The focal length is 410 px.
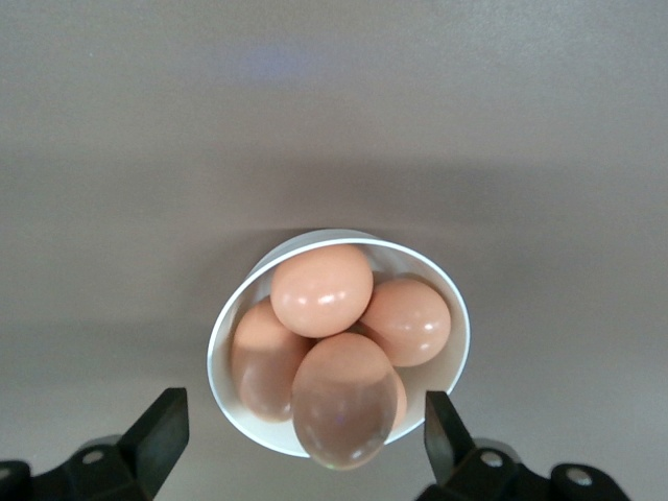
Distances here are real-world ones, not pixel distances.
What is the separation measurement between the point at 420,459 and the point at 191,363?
0.170 metres

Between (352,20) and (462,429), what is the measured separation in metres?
0.162

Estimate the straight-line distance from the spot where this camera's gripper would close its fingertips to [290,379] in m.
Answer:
0.016

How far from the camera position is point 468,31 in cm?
17.9

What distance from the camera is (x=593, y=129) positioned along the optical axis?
8.14 inches

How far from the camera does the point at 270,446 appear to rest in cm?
19.0

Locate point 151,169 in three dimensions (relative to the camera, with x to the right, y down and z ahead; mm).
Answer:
(-82, -37, 179)

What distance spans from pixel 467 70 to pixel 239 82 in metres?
0.103

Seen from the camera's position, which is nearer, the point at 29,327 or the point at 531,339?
the point at 29,327

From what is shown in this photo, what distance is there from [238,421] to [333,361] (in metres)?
0.058

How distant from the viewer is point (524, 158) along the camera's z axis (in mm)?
206

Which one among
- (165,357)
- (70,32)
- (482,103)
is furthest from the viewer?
(165,357)

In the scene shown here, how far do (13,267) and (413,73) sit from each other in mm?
205

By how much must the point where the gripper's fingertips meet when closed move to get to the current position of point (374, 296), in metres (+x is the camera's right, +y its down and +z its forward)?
(0.028, -0.039, 0.021)

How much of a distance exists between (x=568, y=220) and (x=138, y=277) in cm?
23.0

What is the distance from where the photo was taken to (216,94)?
17.2cm

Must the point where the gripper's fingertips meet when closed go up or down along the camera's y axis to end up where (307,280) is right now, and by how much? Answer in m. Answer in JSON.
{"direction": "up", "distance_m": 0.049}

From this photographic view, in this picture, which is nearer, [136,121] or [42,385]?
[136,121]

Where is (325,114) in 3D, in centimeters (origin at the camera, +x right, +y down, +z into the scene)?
(-0.5, -6.2, 18.2)

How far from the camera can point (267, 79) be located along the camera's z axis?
6.82 inches

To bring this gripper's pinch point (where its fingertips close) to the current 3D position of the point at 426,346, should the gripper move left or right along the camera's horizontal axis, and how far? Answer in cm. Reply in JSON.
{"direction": "right", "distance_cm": 5.0}

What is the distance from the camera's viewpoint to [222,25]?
0.163m

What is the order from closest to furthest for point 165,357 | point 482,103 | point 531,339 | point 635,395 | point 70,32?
point 70,32 < point 482,103 < point 165,357 < point 531,339 < point 635,395

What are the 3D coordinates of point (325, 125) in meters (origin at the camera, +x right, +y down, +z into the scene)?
(-0.005, -0.058, 0.184)

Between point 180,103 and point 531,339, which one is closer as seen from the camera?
point 180,103

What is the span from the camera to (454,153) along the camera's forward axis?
7.85 inches

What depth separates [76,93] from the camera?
0.536ft
